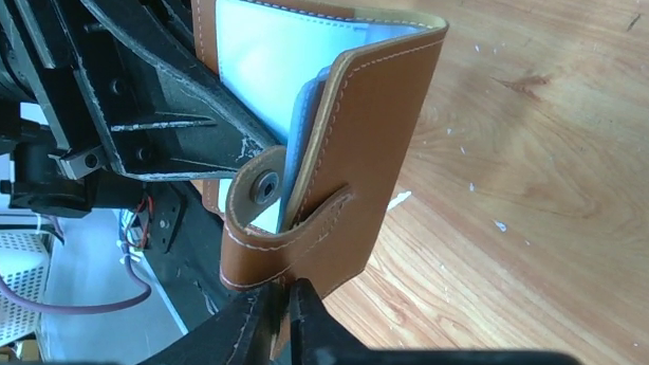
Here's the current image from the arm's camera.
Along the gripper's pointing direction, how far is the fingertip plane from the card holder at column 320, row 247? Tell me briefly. Looks like 0.2 in.
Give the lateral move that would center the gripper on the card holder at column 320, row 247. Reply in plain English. For the card holder at column 320, row 247: 0.5 in to the right.
